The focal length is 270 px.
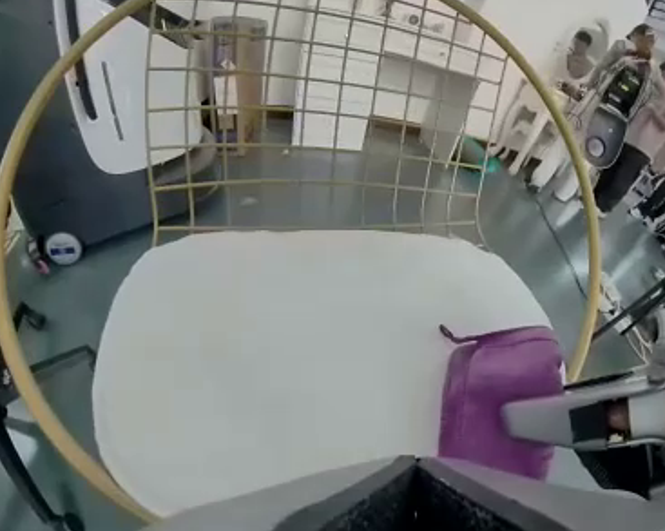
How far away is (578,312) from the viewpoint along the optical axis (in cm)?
90.4

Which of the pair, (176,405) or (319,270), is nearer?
(176,405)

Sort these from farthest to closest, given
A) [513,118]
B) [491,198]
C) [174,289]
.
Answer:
[513,118]
[491,198]
[174,289]

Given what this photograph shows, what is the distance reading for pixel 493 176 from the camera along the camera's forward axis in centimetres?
178.7

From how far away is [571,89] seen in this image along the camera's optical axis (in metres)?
1.452

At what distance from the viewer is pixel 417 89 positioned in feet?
6.082

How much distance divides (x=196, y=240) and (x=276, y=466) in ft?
0.713

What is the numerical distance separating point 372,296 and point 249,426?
0.157m

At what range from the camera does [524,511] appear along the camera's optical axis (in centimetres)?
3.8

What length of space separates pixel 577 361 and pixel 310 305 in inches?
10.27

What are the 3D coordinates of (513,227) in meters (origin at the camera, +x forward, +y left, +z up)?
(1.323, -0.986, 0.255)

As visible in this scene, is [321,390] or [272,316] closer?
[321,390]

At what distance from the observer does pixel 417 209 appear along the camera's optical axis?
1.289m

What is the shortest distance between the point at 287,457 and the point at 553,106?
43.3 cm

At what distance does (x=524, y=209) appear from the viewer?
1.511 meters

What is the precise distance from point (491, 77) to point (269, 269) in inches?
93.95

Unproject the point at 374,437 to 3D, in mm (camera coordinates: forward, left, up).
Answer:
(165, -24, -119)

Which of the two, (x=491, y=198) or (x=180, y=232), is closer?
(x=180, y=232)

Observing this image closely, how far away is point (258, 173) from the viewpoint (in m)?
1.335

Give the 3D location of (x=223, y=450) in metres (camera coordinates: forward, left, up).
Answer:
(0.147, 0.074, -0.109)

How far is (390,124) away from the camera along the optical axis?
204.7 cm

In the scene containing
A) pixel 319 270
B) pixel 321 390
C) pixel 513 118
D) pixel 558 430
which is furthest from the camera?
pixel 513 118

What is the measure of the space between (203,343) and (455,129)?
1893 millimetres
